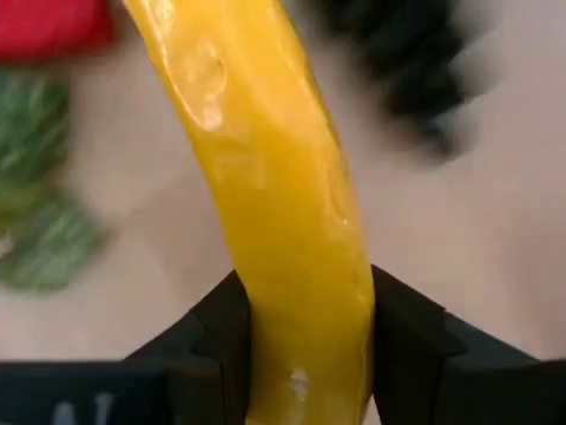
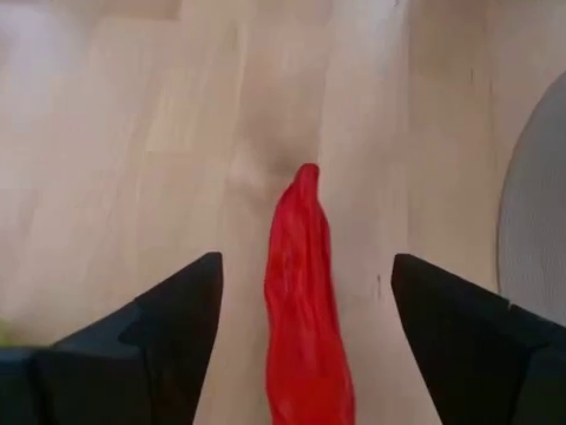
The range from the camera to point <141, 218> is 7.5 inches.
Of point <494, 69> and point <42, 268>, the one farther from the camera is point <494, 69>.
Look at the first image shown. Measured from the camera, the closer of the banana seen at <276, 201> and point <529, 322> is the banana seen at <276, 201>.
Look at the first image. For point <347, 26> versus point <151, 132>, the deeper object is point <151, 132>.
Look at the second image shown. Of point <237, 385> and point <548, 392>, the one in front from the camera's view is point <548, 392>.
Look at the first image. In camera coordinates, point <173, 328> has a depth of 2.6 inches.
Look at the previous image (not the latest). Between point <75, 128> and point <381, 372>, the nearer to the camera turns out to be point <381, 372>.
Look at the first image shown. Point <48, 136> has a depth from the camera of 6.5 inches.
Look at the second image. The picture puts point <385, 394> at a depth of 6.6 inches.
